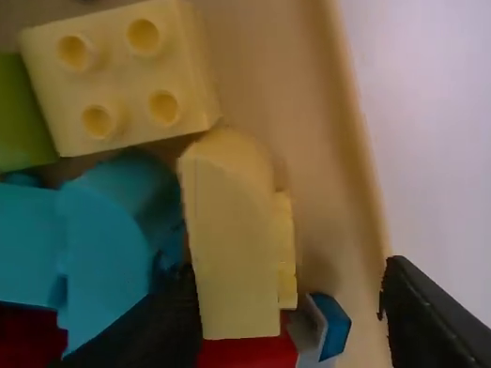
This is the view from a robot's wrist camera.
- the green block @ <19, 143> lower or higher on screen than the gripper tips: higher
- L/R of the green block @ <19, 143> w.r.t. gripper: left
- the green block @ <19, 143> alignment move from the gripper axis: 0.069 m to the left and 0.033 m up
